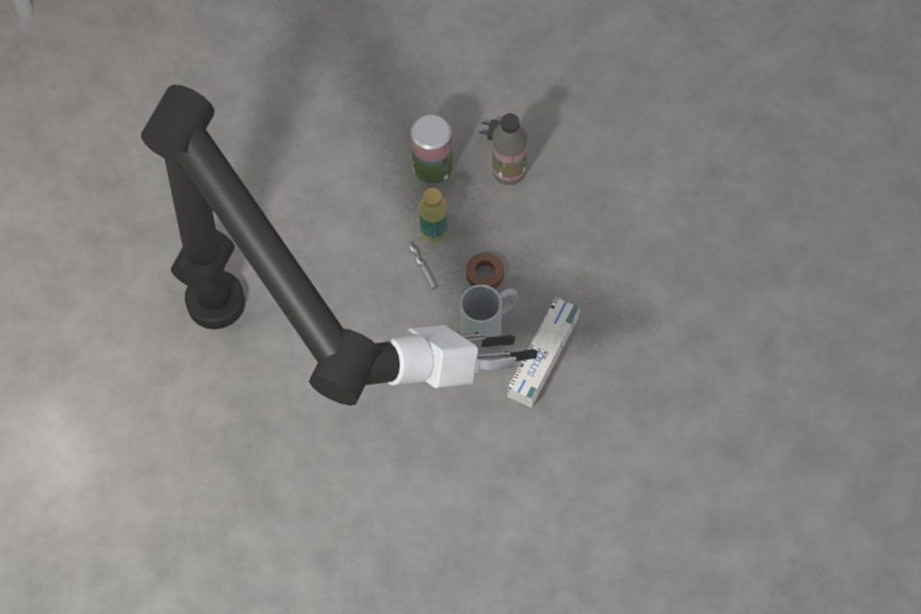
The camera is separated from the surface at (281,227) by 3.20m.
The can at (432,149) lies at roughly 3.12m from the camera.
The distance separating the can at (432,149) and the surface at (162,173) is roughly 0.47m.
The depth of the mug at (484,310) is 3.11m.
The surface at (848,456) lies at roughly 3.01m from the camera.
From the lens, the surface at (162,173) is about 3.25m away.
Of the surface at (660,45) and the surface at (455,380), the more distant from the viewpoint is the surface at (660,45).
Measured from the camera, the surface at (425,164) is 3.17m away.
